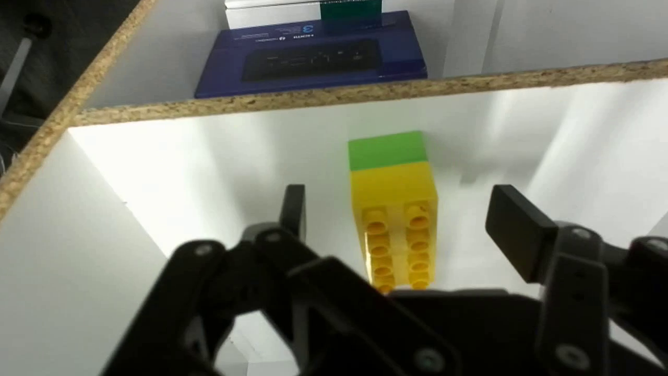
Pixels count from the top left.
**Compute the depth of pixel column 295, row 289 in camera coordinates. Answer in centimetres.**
9.5 cm.

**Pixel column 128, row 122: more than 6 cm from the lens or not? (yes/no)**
Yes.

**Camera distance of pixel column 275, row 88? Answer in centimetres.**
28.4 cm.

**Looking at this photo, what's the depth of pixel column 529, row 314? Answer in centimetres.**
8.6 cm.

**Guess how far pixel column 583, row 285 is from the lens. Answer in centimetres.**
8.9 cm.

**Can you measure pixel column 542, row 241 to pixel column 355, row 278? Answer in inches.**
2.9 in.

